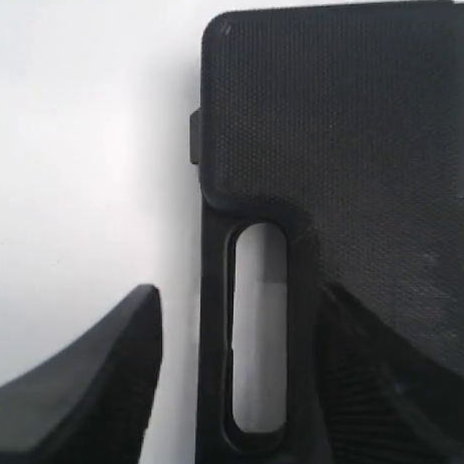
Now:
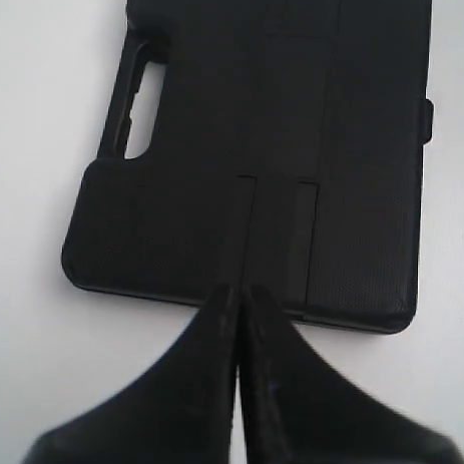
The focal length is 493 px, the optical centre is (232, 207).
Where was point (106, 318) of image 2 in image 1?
out of view
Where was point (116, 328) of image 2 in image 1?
out of view
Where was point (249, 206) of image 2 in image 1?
out of view
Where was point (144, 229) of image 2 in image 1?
out of view
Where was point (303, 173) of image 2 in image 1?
out of view
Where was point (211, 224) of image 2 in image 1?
out of view
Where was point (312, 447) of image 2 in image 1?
on the gripper
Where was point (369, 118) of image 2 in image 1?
out of view
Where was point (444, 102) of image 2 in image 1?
out of view
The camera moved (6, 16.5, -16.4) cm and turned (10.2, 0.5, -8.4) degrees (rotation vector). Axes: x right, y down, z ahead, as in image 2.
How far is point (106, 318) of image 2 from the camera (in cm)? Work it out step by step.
Same point in image 1: out of view, so can't triangulate
Depth by eye ≈ 34.8 cm
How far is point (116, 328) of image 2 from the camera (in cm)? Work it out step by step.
Same point in image 1: out of view, so can't triangulate
Depth by eye ≈ 34.6 cm
